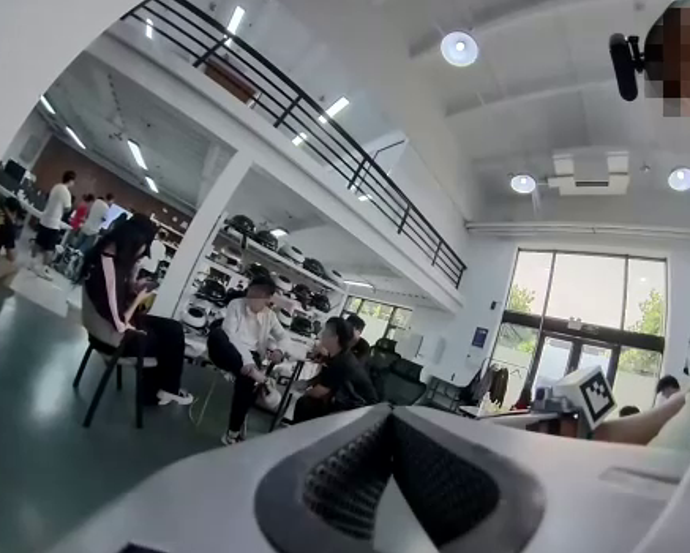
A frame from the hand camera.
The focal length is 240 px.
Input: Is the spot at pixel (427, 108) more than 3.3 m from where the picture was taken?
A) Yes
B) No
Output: A)
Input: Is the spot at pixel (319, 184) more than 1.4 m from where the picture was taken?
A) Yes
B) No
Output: A)
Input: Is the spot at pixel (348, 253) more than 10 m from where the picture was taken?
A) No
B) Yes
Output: A)
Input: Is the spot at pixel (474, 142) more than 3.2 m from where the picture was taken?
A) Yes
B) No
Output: A)
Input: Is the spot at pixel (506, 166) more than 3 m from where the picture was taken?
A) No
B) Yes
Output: B)
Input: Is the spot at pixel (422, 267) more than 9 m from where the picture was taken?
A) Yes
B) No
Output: B)
